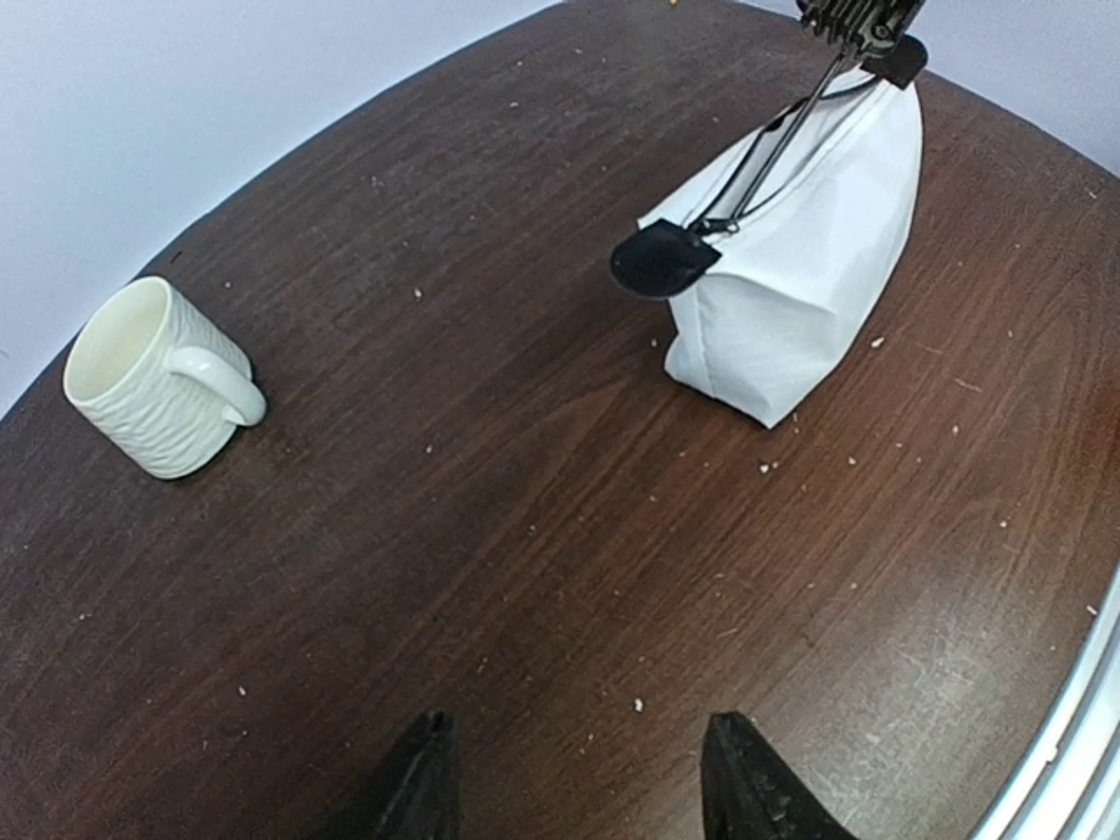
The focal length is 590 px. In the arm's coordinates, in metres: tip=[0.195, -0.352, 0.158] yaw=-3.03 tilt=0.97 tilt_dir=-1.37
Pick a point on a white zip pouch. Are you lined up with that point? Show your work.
White zip pouch: pixel (776, 314)
Where the gripper would land, going straight down: (622, 750)
Offset right in the picture ≈ 0.070 m
Offset up in the picture ≈ 0.157 m
Picture right, in the arm's axes = (cos(yaw), sin(yaw)) = (cos(-3.03), sin(-3.03)) = (-0.994, -0.111)
Picture up, in the arm's axes = (-sin(yaw), cos(yaw)) = (0.111, -0.994)
Move = offset right · picture right + offset up · picture up = 0.070 · (-0.994, -0.111) + 0.157 · (0.111, -0.994) = (-0.052, -0.164) m
Target = tip + move = (0.195, -0.352) + (-0.052, -0.164) = (0.143, -0.516) m
Distance to move = √((-0.052)² + (-0.164)²) = 0.172 m
Lined up (within 0.02 m)? 0.172 ≥ 0.02, so no
